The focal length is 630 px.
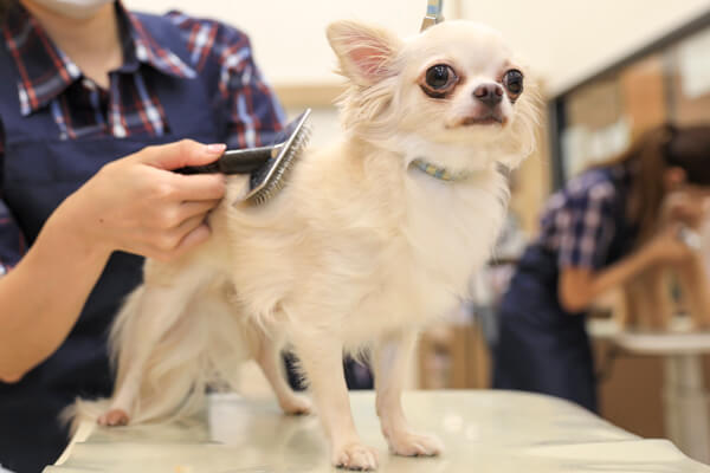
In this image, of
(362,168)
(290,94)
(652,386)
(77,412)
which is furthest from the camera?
(290,94)

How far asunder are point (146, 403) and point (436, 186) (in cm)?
61

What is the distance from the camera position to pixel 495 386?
260 cm

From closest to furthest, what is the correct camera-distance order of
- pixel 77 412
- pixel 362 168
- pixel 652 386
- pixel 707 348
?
pixel 362 168, pixel 77 412, pixel 707 348, pixel 652 386

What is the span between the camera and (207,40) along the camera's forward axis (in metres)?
1.27

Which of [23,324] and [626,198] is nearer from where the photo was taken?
[23,324]

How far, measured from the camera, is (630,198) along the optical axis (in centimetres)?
228

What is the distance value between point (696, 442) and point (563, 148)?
237 centimetres

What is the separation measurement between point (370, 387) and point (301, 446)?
2.04ft

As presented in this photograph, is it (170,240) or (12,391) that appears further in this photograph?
(12,391)

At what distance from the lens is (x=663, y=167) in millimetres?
2238

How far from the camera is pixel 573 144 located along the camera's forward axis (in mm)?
4117

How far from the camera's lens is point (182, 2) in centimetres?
330

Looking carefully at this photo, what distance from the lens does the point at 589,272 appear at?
7.33 feet

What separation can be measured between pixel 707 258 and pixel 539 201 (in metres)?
1.66

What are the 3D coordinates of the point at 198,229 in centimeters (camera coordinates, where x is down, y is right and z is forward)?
(-1, -23, 94)

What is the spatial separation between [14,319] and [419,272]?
0.60 m

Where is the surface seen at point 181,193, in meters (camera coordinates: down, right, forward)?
(-0.06, -0.23, 0.84)

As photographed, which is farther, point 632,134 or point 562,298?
point 632,134

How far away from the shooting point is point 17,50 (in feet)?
3.69

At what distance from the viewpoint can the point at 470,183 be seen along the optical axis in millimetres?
809

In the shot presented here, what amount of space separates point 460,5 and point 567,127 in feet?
11.8

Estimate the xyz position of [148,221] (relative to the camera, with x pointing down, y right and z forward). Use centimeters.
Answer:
(-2, -27, 84)
